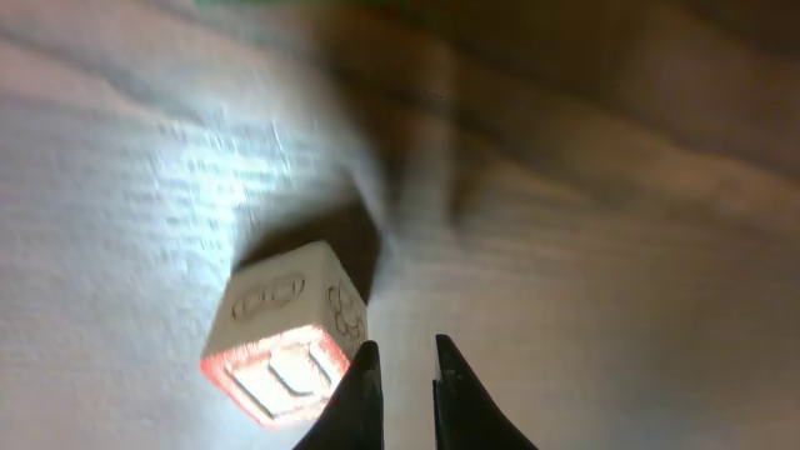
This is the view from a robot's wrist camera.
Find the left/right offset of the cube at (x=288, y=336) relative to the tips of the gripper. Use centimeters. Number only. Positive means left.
2.3

